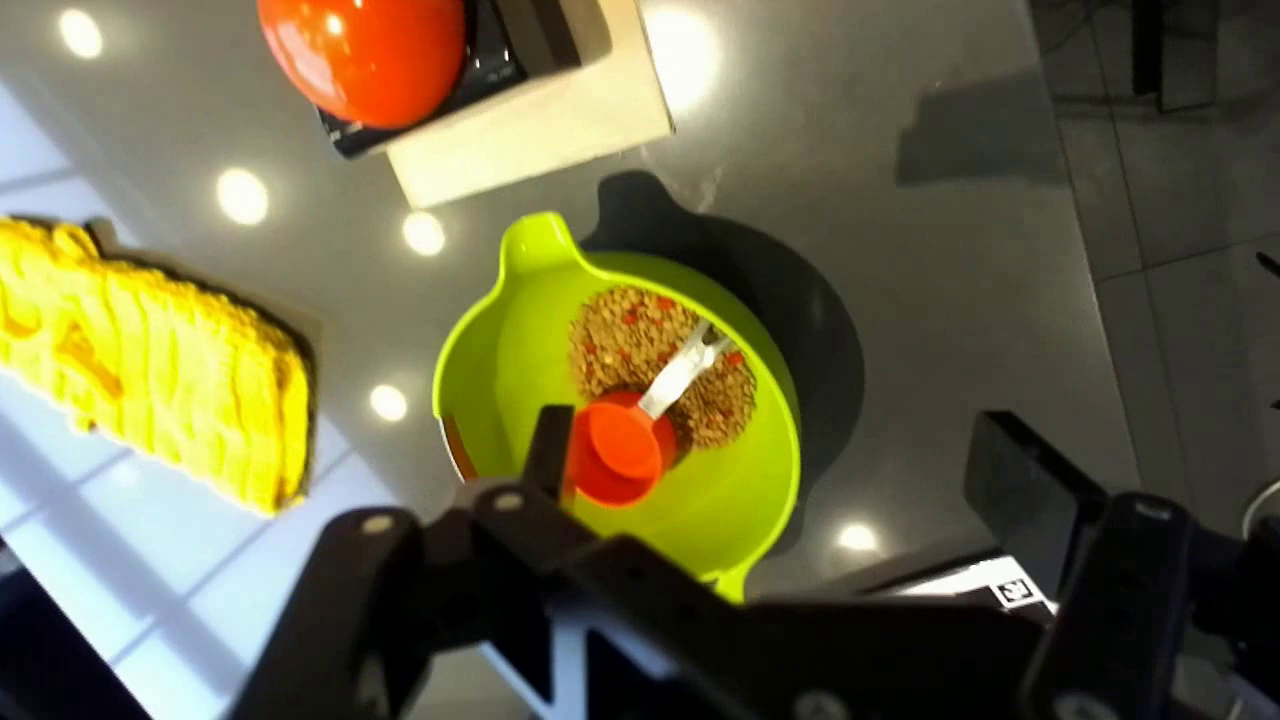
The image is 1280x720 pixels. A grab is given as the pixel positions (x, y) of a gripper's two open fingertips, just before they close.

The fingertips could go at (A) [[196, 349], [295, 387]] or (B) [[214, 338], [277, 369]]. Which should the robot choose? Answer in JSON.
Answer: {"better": "A", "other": "too_narrow"}

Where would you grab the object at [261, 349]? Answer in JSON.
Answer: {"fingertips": [[197, 362], [294, 399]]}

